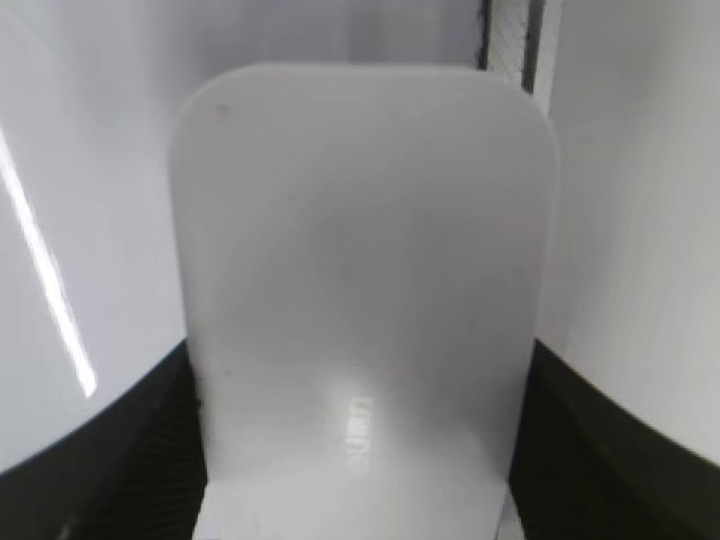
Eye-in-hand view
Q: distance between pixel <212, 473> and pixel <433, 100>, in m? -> Estimated: 0.08 m.
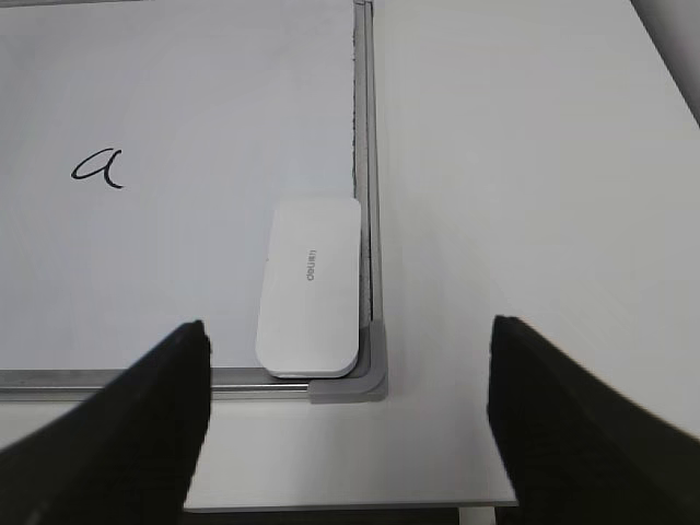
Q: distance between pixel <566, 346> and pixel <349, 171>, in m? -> Estimated: 0.21 m.
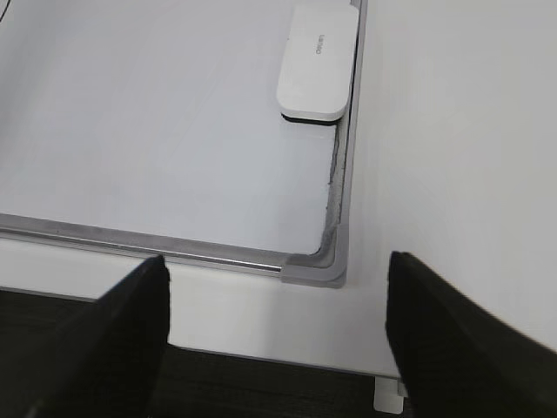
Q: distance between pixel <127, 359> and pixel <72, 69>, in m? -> Estimated: 0.42 m.
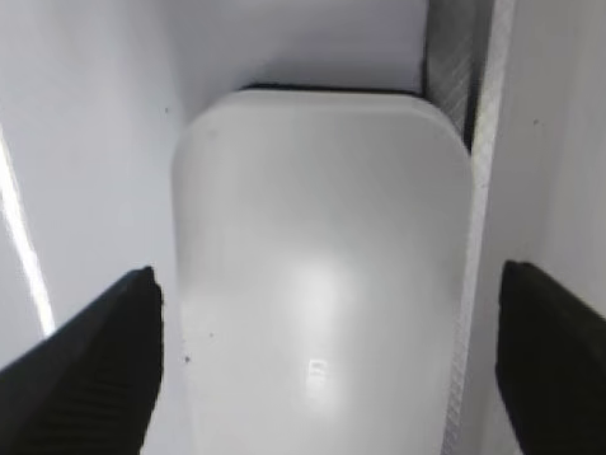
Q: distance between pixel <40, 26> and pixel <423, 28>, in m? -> Estimated: 0.10 m.
